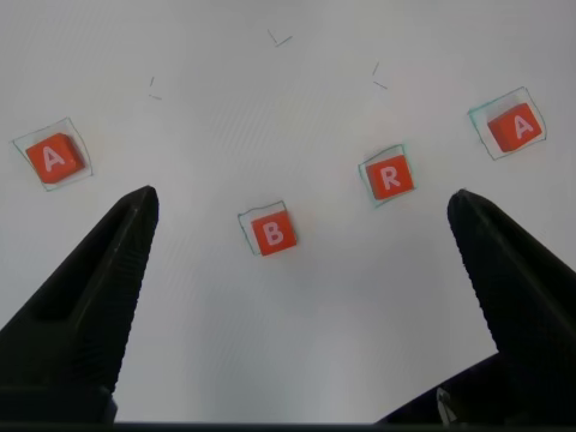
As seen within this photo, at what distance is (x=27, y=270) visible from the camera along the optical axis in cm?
30.4

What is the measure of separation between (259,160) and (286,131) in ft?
0.11

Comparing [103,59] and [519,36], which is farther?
[519,36]

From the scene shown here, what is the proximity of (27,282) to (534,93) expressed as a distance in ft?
1.50

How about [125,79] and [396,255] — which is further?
[396,255]

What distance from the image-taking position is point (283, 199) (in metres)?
0.32

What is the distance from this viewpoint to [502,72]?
337 millimetres

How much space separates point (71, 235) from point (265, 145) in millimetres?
175

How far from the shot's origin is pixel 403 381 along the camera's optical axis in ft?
1.13

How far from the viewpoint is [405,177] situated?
1.045 feet

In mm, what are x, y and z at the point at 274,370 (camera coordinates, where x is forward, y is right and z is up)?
(330, -12, -131)

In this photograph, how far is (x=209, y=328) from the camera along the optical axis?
0.32 metres

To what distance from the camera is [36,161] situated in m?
0.29

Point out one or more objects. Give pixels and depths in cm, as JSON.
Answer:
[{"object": "block", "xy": [54, 156], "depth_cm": 28.8}]

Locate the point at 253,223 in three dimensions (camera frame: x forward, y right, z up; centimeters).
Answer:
(30.8, -2.7, -0.6)

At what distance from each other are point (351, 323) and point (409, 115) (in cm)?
18.3

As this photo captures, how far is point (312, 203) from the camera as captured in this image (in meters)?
0.33

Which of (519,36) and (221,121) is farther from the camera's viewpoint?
(519,36)
